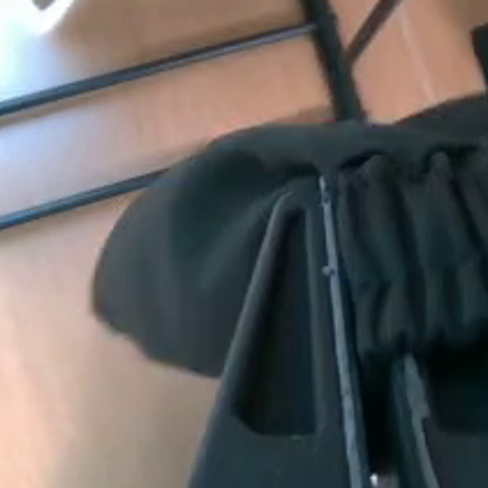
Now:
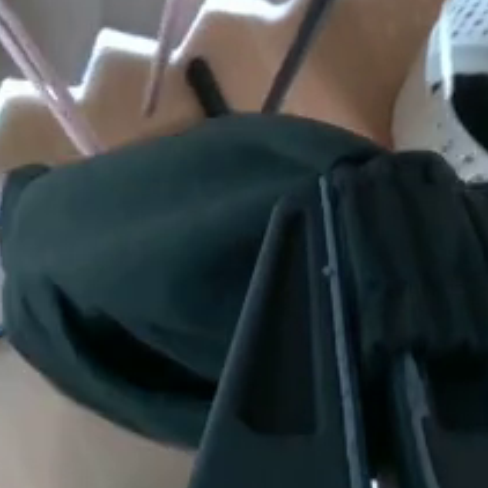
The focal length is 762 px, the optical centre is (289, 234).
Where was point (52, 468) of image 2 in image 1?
[83, 362]
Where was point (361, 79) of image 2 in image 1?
[480, 2]
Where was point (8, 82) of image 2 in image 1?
out of view
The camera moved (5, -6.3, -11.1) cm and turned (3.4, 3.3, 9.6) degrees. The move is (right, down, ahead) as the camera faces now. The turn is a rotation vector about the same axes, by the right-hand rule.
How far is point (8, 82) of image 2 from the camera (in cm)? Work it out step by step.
Match in image 1: out of view, so can't triangulate
Depth by eye ≈ 130.0 cm
